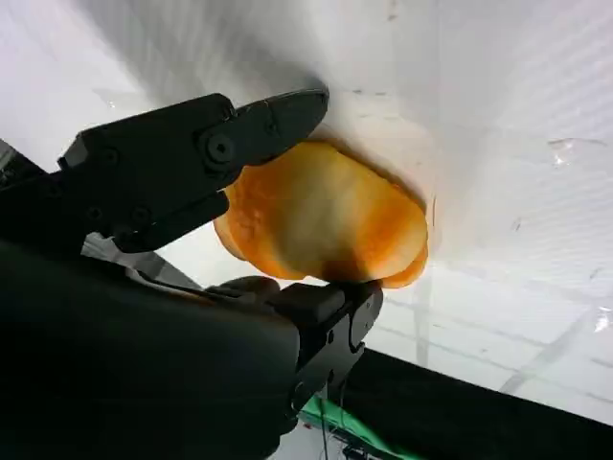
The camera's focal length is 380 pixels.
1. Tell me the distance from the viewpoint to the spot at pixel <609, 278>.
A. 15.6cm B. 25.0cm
A.
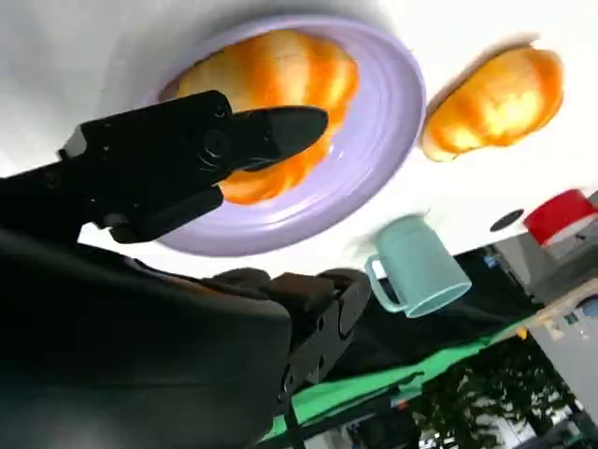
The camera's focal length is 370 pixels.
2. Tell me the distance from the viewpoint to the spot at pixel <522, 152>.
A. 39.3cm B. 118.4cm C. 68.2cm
A.
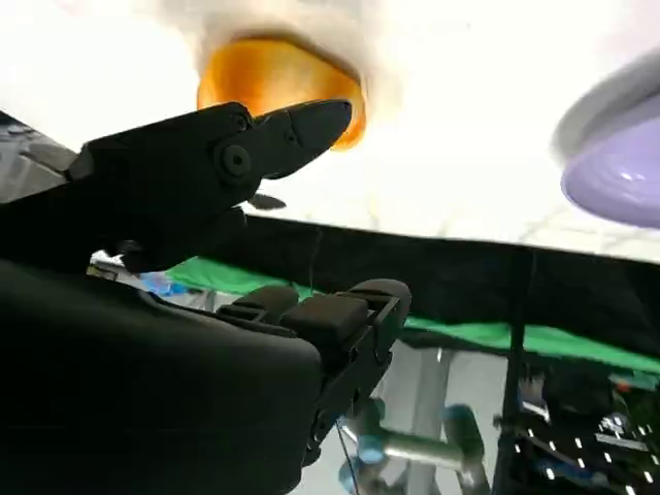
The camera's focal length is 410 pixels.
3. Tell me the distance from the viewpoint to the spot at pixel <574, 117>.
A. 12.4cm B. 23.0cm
B.
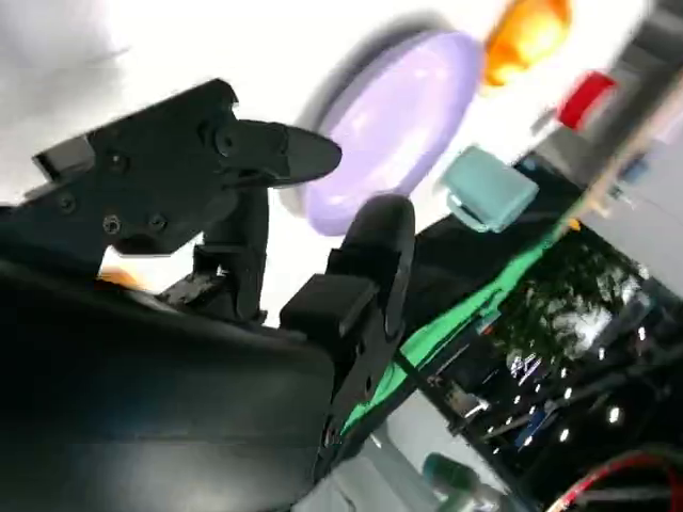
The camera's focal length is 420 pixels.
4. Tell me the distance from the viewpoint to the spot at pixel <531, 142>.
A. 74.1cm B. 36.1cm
A.
